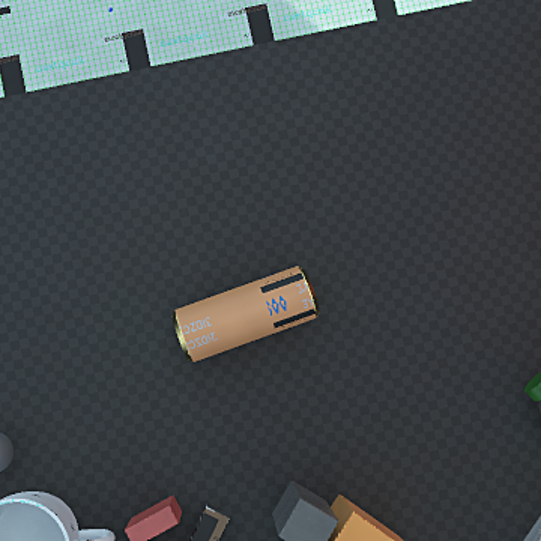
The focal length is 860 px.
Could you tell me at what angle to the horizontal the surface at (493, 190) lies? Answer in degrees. 0 deg.
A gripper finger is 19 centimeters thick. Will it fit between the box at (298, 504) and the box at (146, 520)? No.
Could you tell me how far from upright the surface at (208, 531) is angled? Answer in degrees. 89 deg.
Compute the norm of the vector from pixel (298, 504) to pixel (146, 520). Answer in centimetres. 14 centimeters.
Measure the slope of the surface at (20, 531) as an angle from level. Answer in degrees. 0 deg.
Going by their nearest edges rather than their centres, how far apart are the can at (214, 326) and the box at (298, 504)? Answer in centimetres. 14 centimeters.
